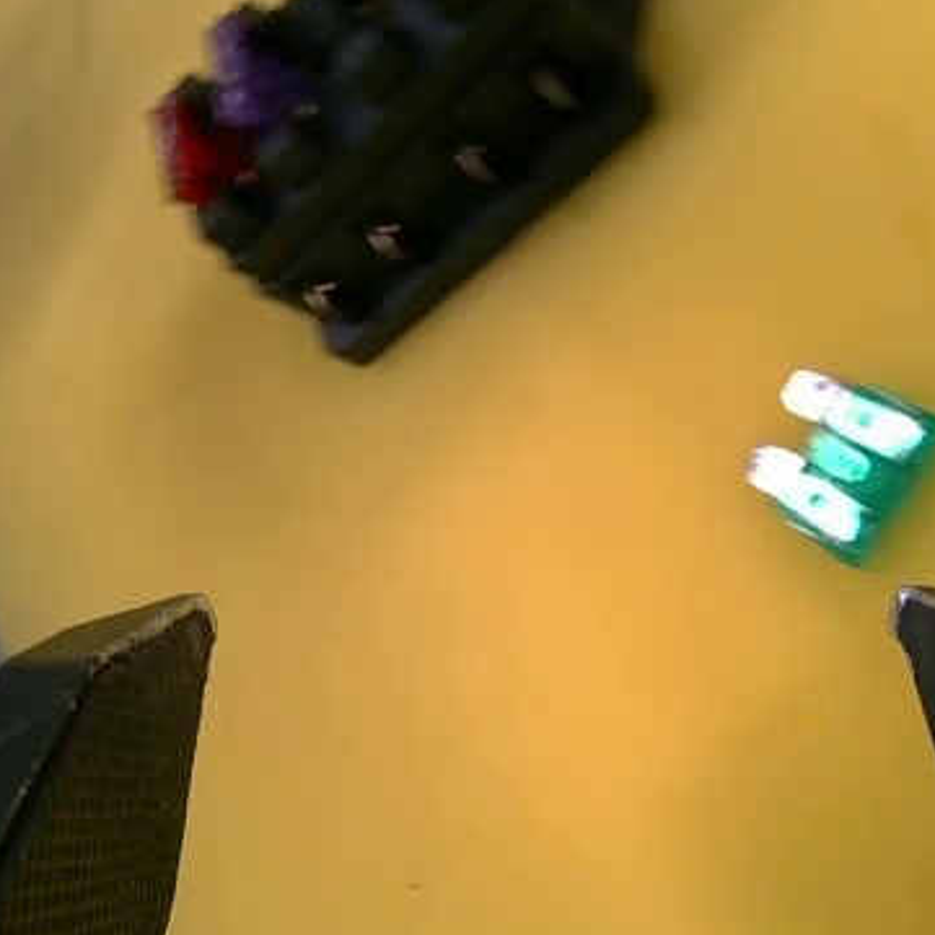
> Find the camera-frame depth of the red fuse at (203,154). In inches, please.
Its depth is about 6.4 in.
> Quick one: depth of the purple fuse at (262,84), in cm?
Around 15.6 cm.
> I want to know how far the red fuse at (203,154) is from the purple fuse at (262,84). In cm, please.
Around 1.6 cm.
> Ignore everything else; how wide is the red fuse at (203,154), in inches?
Probably around 0.5 in.
